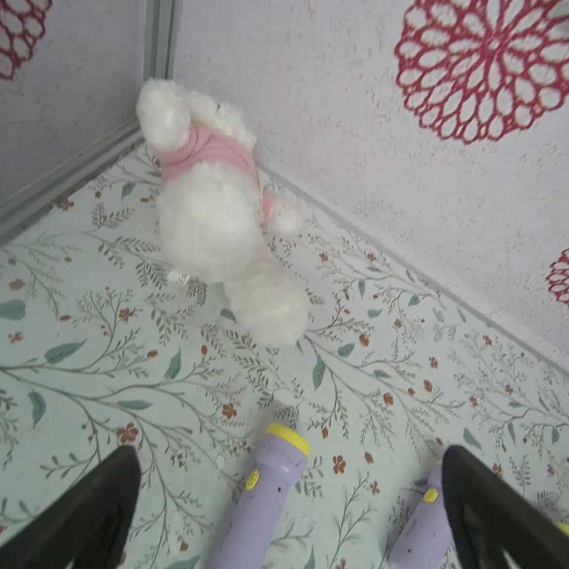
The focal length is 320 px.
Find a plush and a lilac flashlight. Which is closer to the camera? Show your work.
Plush: pixel (214, 204), depth ≈ 20.0 cm
Lilac flashlight: pixel (283, 451), depth ≈ 27.5 cm
Comparison: 20.0 < 27.5
Answer: plush
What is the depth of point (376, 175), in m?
0.495
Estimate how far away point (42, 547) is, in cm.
6.3
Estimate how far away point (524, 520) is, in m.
0.067
